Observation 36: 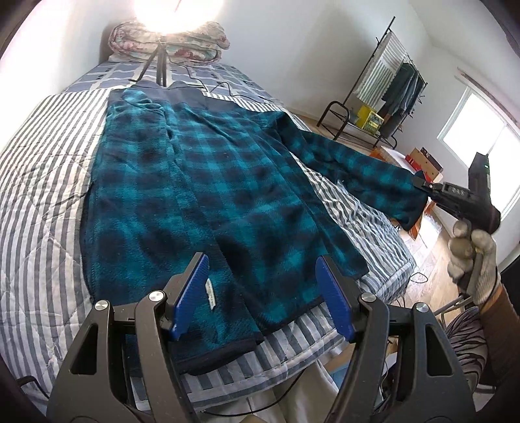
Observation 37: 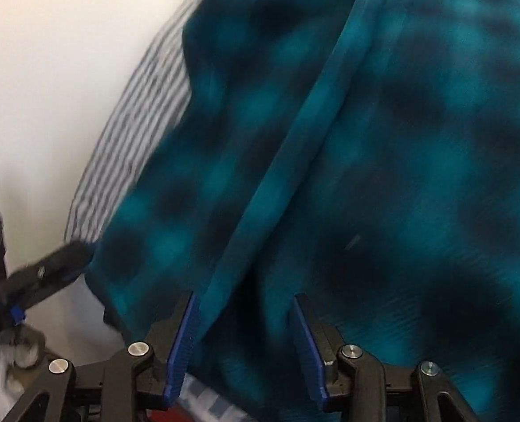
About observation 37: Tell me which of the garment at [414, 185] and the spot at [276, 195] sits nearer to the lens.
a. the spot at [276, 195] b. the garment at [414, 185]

b

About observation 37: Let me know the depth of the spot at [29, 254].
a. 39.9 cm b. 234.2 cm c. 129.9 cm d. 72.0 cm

a

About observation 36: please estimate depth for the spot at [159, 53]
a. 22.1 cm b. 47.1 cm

b

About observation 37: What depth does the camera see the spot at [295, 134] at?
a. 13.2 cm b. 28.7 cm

a

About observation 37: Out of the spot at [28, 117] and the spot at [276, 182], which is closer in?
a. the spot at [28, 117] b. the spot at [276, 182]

b

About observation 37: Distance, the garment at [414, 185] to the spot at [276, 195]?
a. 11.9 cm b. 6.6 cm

b

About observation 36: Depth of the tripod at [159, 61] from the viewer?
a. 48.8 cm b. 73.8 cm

a

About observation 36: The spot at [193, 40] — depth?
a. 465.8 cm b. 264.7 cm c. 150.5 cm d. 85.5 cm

d

